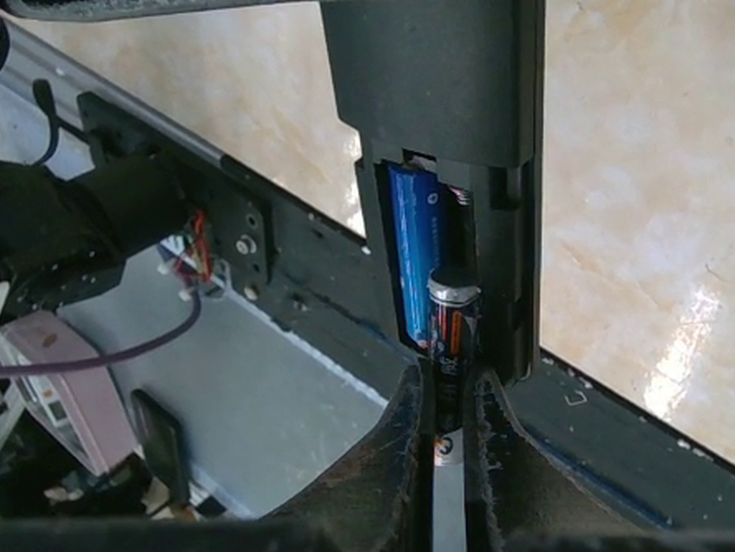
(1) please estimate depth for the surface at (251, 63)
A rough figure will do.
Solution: The camera is 409 mm from the surface at (251, 63).
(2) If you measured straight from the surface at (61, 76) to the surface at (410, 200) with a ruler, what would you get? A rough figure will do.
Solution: About 519 mm, straight-line.
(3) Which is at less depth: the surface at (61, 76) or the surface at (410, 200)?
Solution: The closer one is the surface at (410, 200).
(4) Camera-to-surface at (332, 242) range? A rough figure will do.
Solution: 441 mm, roughly.
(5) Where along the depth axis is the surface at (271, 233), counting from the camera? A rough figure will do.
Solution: I'd estimate 477 mm.
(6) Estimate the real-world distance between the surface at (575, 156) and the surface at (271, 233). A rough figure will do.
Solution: Around 240 mm, point to point.
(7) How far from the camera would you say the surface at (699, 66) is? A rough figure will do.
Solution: Somewhere near 234 mm.
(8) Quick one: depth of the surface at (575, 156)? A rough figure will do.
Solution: 289 mm.
